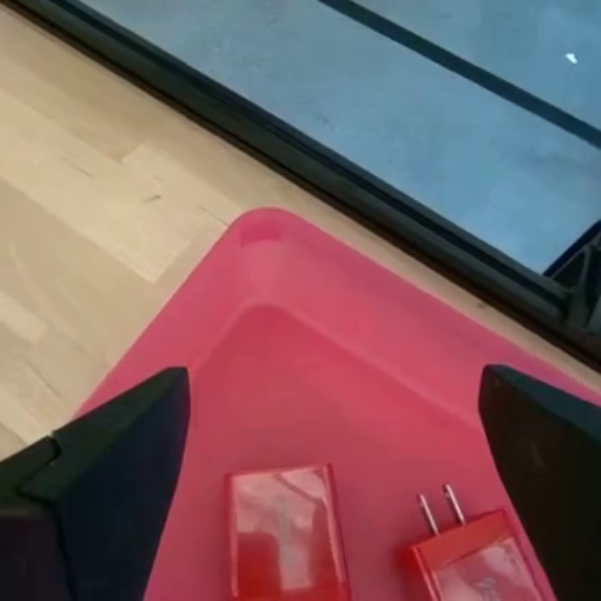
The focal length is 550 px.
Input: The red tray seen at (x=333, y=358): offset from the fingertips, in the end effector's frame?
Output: 1.0 centimetres to the right / 6.7 centimetres down / 14.9 centimetres forward
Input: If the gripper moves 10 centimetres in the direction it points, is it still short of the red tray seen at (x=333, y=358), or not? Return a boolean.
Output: true
